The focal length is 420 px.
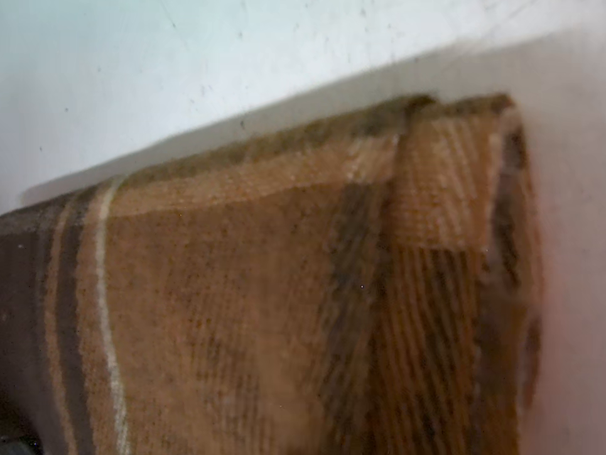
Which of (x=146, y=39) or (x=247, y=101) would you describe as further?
(x=146, y=39)

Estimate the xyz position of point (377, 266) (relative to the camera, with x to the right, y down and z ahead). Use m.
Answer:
(0.013, 0.006, 0.069)

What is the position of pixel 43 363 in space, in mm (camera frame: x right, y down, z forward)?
(-91, 47, 177)

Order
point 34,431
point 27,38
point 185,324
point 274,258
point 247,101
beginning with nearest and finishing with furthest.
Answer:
point 274,258 < point 185,324 < point 247,101 < point 34,431 < point 27,38

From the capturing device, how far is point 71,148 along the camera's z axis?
221 millimetres

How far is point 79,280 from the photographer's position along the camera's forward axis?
0.151 metres

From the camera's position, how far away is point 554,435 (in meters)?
0.081

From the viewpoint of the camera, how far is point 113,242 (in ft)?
0.445

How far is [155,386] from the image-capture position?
0.125 m

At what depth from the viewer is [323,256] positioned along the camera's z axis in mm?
79

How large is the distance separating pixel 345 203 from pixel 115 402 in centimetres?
10.5

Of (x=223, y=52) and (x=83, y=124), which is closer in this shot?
(x=223, y=52)

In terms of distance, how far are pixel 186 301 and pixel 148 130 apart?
0.275ft

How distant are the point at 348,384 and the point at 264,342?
0.025 meters

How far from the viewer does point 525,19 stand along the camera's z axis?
0.077 m

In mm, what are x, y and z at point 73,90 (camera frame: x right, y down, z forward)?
(-95, -55, 214)

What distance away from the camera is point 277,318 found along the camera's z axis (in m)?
0.088

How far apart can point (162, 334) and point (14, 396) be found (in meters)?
0.123

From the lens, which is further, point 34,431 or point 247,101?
point 34,431

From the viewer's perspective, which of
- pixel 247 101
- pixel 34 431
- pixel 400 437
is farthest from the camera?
pixel 34 431

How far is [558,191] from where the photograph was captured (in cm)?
7.6

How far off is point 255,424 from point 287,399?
0.015 m

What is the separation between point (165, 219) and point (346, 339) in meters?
0.064
